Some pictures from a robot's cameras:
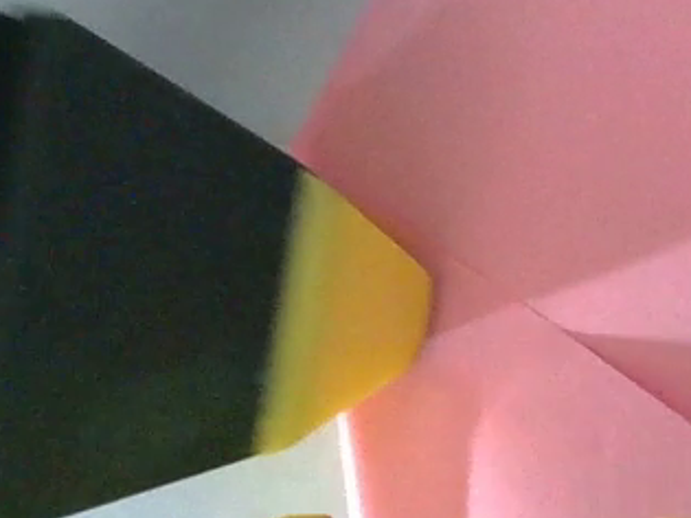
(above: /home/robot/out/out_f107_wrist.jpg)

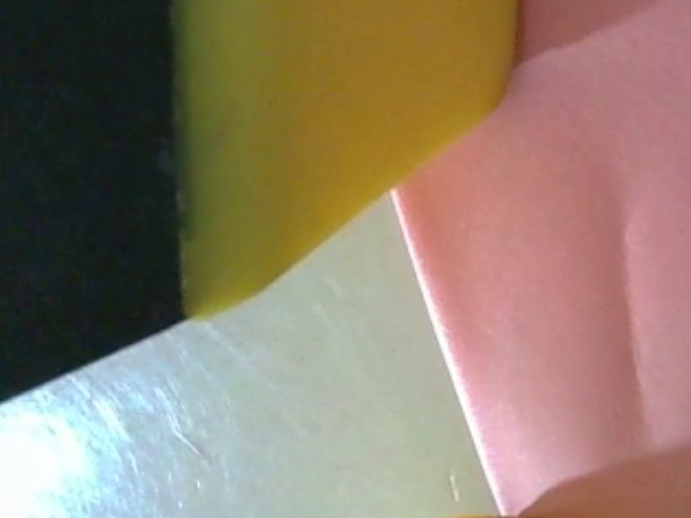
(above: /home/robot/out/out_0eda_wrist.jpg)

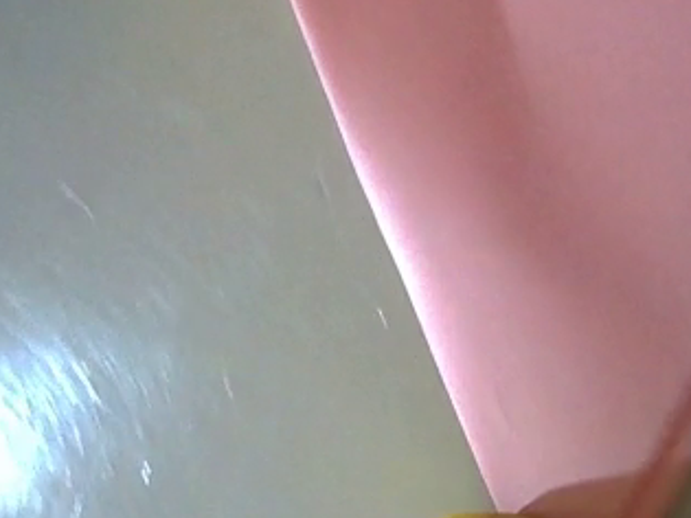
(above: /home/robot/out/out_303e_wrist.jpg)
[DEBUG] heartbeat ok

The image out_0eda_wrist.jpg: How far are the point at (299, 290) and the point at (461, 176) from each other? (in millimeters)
~29mm
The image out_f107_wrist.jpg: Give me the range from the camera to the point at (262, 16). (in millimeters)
~163mm
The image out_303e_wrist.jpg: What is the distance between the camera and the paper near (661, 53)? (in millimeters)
~66mm
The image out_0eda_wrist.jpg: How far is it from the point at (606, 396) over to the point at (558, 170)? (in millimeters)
~23mm
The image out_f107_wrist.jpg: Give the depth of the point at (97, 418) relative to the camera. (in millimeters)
~101mm
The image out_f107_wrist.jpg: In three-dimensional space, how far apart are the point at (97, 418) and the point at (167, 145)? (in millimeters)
~31mm
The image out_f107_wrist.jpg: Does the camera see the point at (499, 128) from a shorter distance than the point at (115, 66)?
no
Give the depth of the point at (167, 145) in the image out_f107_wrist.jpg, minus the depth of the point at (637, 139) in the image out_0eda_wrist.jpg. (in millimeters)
29mm
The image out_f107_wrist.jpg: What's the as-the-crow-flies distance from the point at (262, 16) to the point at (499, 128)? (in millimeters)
~54mm
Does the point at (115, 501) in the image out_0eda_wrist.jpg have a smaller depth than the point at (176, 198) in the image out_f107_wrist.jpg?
no
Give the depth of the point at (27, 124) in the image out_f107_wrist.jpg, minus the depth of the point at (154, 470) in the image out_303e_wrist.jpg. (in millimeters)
-38mm
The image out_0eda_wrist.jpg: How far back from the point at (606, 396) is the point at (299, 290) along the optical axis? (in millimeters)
~24mm
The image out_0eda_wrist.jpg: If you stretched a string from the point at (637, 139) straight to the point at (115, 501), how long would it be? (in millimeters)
~110mm
